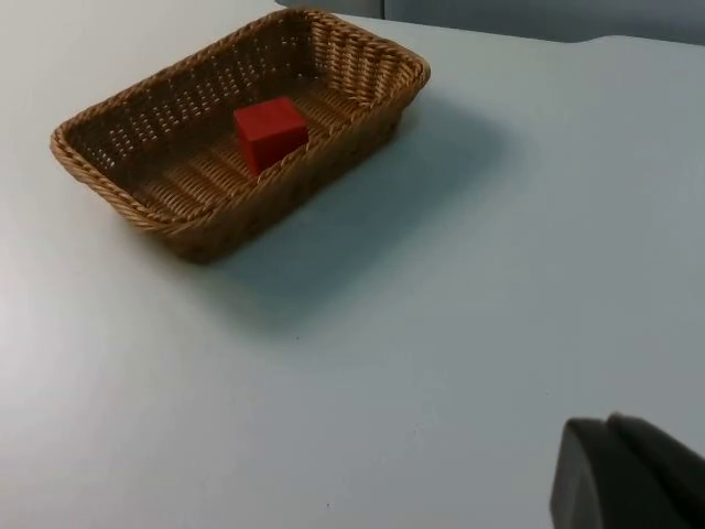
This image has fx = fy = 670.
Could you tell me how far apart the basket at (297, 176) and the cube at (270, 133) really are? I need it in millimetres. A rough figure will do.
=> approx. 49 millimetres
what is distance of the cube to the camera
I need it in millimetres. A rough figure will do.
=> approx. 551 millimetres
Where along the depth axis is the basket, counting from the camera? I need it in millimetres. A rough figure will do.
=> approx. 532 millimetres
